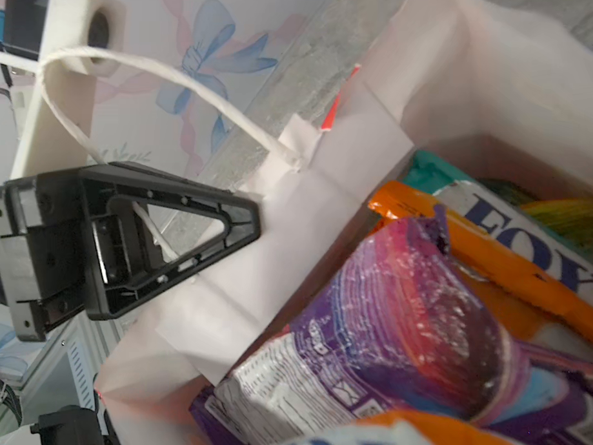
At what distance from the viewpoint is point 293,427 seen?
0.580 ft

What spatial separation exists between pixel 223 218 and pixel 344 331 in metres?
0.07

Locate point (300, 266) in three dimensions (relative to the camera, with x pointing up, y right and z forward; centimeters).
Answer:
(-1.9, 0.0, 19.7)

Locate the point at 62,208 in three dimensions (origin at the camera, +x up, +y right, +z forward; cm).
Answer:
(0.6, -9.8, 16.5)

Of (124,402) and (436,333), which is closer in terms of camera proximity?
(436,333)

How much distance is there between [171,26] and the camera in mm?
546

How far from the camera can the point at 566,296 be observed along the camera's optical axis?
18.0cm

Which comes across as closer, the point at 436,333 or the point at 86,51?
the point at 436,333

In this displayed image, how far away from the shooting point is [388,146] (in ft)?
0.62

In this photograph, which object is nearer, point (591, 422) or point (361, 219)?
point (591, 422)

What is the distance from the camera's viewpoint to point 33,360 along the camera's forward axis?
692 millimetres

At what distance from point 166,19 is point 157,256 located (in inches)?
16.62

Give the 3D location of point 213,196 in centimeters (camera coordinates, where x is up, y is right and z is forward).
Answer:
(1.0, -3.6, 18.4)

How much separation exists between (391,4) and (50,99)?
447mm

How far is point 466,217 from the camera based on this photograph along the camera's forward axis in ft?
0.61

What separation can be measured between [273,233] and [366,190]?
40 millimetres

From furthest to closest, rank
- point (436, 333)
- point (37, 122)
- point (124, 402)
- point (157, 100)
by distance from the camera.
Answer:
point (157, 100) > point (124, 402) > point (37, 122) > point (436, 333)

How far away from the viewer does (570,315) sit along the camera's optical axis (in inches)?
7.30

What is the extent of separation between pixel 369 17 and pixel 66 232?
1.524 feet

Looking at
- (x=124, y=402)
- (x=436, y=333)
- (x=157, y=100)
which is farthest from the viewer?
(x=157, y=100)

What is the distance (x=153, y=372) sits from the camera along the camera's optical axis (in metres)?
0.20

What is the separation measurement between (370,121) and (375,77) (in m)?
0.01

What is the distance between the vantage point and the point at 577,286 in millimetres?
186
